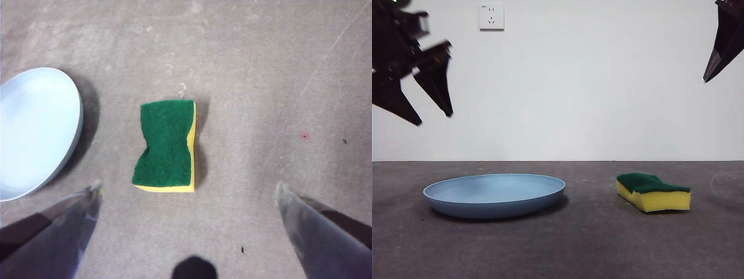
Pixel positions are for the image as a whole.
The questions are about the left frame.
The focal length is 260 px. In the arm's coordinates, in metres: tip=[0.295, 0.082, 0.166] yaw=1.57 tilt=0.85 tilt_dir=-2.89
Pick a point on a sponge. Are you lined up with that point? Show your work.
Sponge: at (186, 188)
Going straight down, the gripper lands at: (229, 226)
Gap right in the picture ≈ -0.040 m
Gap up in the picture ≈ 0.036 m
Picture right, in the arm's axes = (cos(yaw), sin(yaw)) = (cos(1.57), sin(1.57)) = (0.001, 1.000)
Picture up, in the arm's axes = (-sin(yaw), cos(yaw)) = (-1.000, 0.001)
Move = gap right × picture right + gap up × picture up = -0.040 × (0.001, 1.000) + 0.036 × (-1.000, 0.001) = (-0.036, -0.040) m
New position = tip + move = (0.295, 0.082) + (-0.036, -0.040) = (0.259, 0.042) m
Distance to move = √((-0.036)² + (-0.040)²) = 0.054 m
Lined up (within 0.02 m)? 0.054 ≥ 0.02, so no
